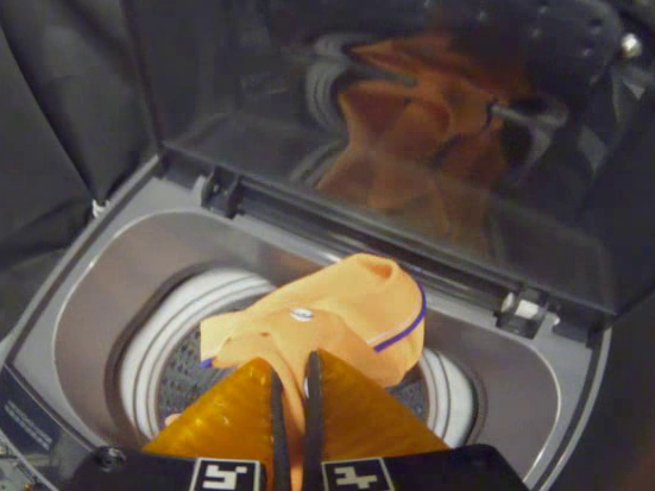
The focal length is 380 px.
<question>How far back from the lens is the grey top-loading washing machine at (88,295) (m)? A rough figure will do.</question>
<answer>0.22 meters</answer>
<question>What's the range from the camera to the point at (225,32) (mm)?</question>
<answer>167 millimeters</answer>
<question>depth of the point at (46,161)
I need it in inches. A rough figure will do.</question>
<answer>31 inches</answer>
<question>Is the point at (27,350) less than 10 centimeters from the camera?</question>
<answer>No</answer>
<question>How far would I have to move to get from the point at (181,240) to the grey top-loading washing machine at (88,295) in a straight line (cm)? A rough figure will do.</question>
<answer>8 centimeters</answer>
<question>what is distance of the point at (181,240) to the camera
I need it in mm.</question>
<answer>269 millimeters</answer>
